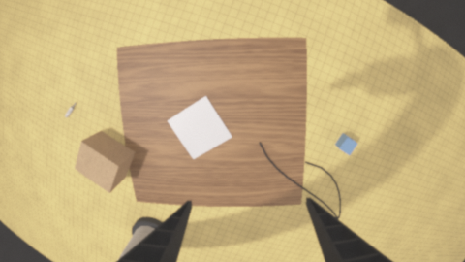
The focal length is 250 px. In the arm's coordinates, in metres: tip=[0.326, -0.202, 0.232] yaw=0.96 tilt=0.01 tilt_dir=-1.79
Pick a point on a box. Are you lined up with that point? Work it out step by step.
Box: pixel (104, 160)
Going straight down, the gripper lands at: (248, 110)
Gap right in the image ≈ -0.247 m
Gap up in the image ≈ -0.069 m
Image right, in the arm's axes = (cos(yaw), sin(yaw)) = (cos(0.96), sin(0.96)) = (0.574, 0.819)
Image up, in the arm's axes = (-sin(yaw), cos(yaw)) = (-0.819, 0.574)
Move = gap right × image right + gap up × image up = -0.247 × (0.574, 0.819) + (-0.069) × (-0.819, 0.574) = (-0.085, -0.242) m
Goal = tip + move = (0.326, -0.202) + (-0.085, -0.242) = (0.241, -0.444) m
Length of the move = √((-0.085)² + (-0.242)²) = 0.256 m
Lined up (within 0.02 m)? 0.256 ≥ 0.02, so no
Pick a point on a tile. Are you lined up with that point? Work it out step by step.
Tile: pixel (200, 128)
Going straight down, the gripper lands at: (248, 110)
Gap right in the image ≈ -0.085 m
Gap up in the image ≈ -0.030 m
Image right, in the arm's axes = (cos(yaw), sin(yaw)) = (cos(0.96), sin(0.96)) = (0.574, 0.819)
Image up, in the arm's axes = (-sin(yaw), cos(yaw)) = (-0.819, 0.574)
Move = gap right × image right + gap up × image up = -0.085 × (0.574, 0.819) + (-0.030) × (-0.819, 0.574) = (-0.024, -0.087) m
Goal = tip + move = (0.326, -0.202) + (-0.024, -0.087) = (0.302, -0.289) m
Length of the move = √((-0.024)² + (-0.087)²) = 0.090 m
Lined up (within 0.02 m)? 0.090 ≥ 0.02, so no
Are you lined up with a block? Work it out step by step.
Block: pixel (346, 144)
Going straight down, the gripper lands at: (248, 110)
Gap right in the image ≈ 0.169 m
Gap up in the image ≈ -0.059 m
Image right, in the arm's axes = (cos(yaw), sin(yaw)) = (cos(0.96), sin(0.96)) = (0.574, 0.819)
Image up, in the arm's axes = (-sin(yaw), cos(yaw)) = (-0.819, 0.574)
Move = gap right × image right + gap up × image up = 0.169 × (0.574, 0.819) + (-0.059) × (-0.819, 0.574) = (0.145, 0.105) m
Goal = tip + move = (0.326, -0.202) + (0.145, 0.105) = (0.471, -0.097) m
Length of the move = √(0.145² + 0.105²) = 0.179 m
Lined up (within 0.02 m)? 0.179 ≥ 0.02, so no
